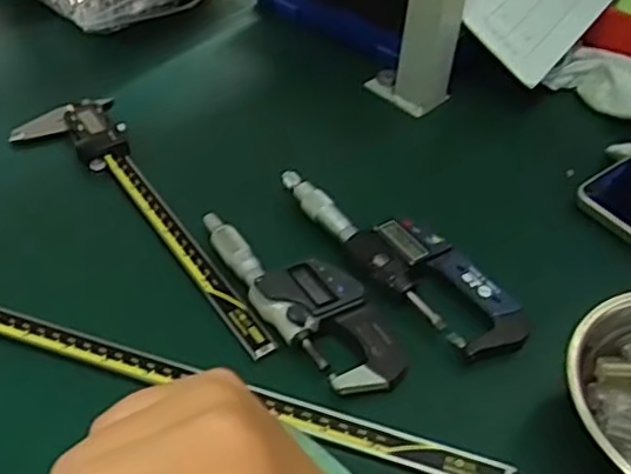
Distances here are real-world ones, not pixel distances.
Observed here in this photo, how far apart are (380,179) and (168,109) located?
21.9 cm

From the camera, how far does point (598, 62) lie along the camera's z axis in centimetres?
59.3

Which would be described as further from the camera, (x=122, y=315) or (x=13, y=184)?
(x=13, y=184)

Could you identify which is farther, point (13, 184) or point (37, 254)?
point (13, 184)

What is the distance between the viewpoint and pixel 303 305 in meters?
0.41

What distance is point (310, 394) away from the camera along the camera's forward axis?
0.39 metres

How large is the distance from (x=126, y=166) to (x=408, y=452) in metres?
0.28

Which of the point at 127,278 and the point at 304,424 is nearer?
the point at 304,424

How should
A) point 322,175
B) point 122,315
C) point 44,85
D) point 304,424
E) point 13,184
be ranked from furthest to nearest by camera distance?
point 44,85 → point 322,175 → point 13,184 → point 122,315 → point 304,424

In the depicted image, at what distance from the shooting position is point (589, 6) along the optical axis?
59.8cm

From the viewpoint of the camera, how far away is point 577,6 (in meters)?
0.59

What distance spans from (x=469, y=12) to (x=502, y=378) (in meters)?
0.30

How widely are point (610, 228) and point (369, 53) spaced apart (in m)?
0.25

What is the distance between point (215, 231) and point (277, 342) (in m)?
0.09

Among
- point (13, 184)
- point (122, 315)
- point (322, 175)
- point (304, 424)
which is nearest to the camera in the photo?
point (304, 424)

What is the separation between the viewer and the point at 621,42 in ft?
2.07

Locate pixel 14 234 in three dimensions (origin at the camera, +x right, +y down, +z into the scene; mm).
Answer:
(-197, -2, 466)

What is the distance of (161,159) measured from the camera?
2.163 feet

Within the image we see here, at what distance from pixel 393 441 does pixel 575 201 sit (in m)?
0.24

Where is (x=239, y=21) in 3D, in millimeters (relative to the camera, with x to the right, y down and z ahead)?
(-73, -205, 689)

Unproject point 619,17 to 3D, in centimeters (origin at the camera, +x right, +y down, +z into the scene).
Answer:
(25.6, -18.5, 62.7)

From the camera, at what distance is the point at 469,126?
0.57 m

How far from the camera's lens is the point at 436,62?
561mm
